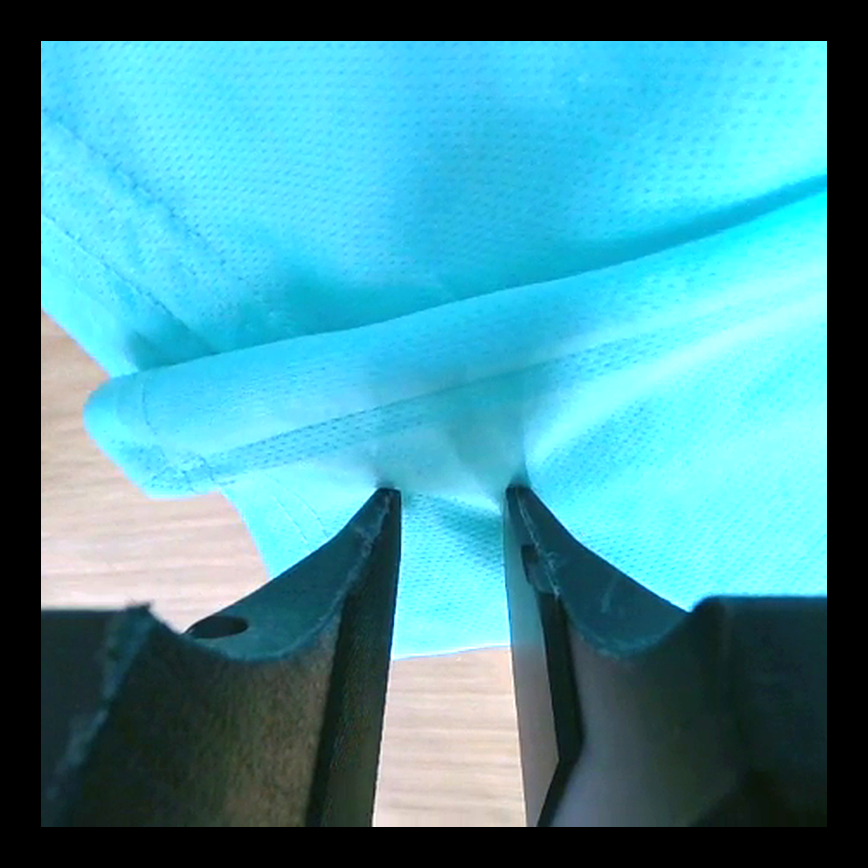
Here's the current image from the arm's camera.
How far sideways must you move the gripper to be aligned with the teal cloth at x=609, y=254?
right: 2.6 centimeters
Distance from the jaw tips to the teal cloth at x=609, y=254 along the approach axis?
0.9 centimeters
